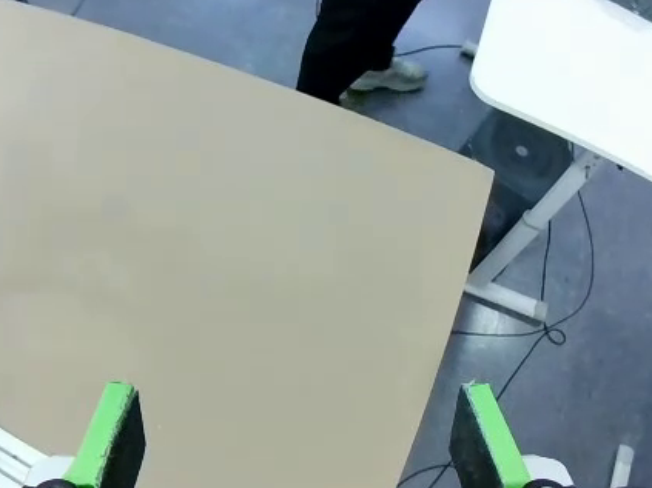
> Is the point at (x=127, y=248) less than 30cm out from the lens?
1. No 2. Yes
1. No
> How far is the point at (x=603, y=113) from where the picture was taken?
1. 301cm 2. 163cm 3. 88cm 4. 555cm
3. 88cm
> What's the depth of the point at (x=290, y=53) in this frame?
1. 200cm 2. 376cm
1. 200cm
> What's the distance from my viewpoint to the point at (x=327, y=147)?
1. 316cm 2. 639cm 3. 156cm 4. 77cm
4. 77cm
